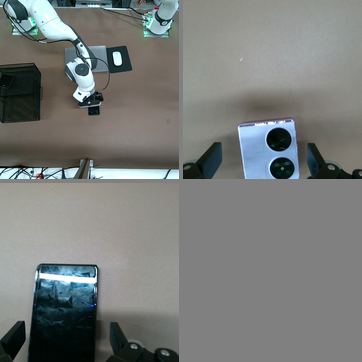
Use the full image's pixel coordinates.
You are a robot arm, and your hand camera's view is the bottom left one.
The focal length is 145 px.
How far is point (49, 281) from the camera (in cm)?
17.0
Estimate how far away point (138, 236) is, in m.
0.172
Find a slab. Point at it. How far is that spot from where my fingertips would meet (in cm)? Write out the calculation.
Where the fingertips would meet: at (68, 325), depth ≈ 16.4 cm
Slab: at (64, 310), depth ≈ 16.2 cm
Ahead = object depth - fingertip depth = 16.2 - 16.4 = -0.2 cm
Right of the fingertips ≈ -0.5 cm
Down from the fingertips ≈ -1.8 cm
Straight-line distance = √(ahead² + right² + down²) = √((-0.2)² + (-0.5)² + (-1.8)²) = 1.9 cm
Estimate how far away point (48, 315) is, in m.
0.163
